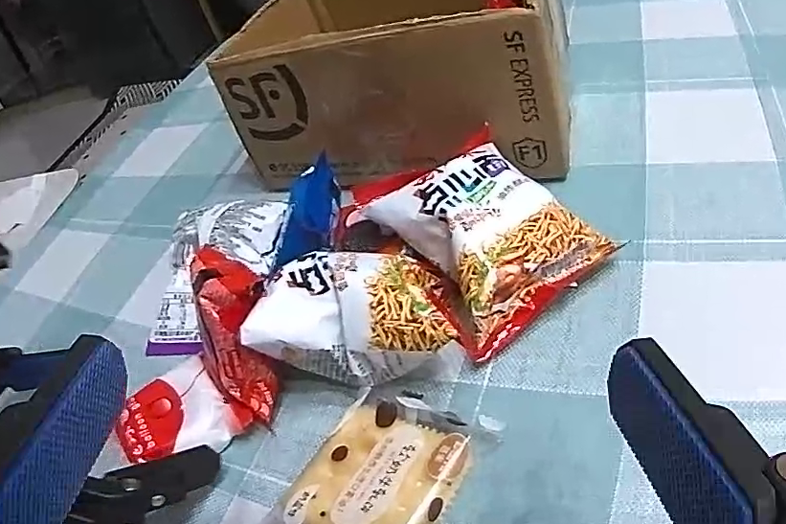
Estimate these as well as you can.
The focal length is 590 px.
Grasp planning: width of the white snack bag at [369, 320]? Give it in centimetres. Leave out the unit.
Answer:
5.7
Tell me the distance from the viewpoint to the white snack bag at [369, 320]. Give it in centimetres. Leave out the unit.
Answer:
23.3
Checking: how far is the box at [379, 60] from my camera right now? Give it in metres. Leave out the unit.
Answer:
0.330
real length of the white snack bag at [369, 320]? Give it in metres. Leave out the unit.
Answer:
0.084
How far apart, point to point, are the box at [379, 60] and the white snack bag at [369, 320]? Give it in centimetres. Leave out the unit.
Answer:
15.8
